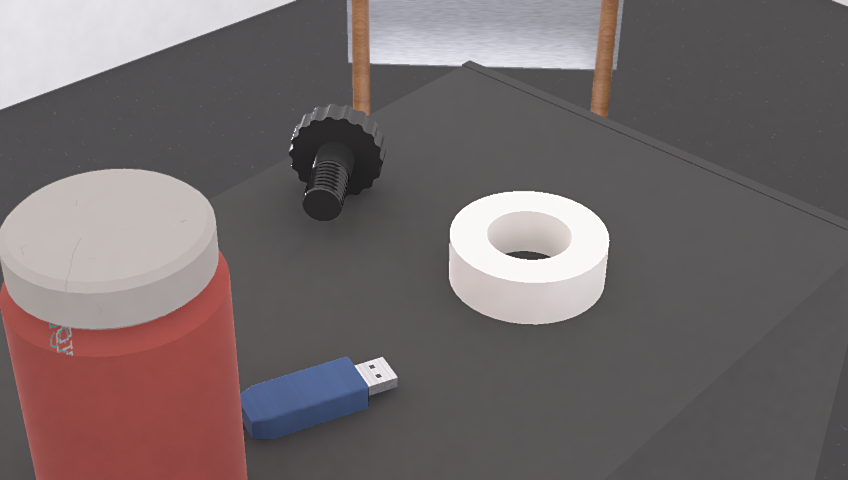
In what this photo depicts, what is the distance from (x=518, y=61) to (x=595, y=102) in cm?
14.1

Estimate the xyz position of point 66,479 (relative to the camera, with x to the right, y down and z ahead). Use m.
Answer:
(-0.096, 0.065, 0.370)

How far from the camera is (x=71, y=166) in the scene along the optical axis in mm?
3065

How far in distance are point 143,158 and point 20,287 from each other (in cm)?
281.4

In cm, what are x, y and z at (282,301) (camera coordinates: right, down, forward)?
(-5.3, 2.3, 51.0)

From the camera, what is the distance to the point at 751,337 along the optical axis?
1.629ft

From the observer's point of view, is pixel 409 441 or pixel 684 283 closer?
pixel 409 441

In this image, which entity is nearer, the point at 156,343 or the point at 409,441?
the point at 156,343

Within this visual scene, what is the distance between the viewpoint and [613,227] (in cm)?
55.3

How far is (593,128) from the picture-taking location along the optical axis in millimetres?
616

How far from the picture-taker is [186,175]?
119.72 inches

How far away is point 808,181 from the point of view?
3.052m

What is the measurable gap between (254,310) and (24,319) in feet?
0.534

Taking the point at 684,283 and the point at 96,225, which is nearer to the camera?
the point at 96,225

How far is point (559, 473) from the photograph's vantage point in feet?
1.441

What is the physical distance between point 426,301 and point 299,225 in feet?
0.231

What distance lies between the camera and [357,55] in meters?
2.136
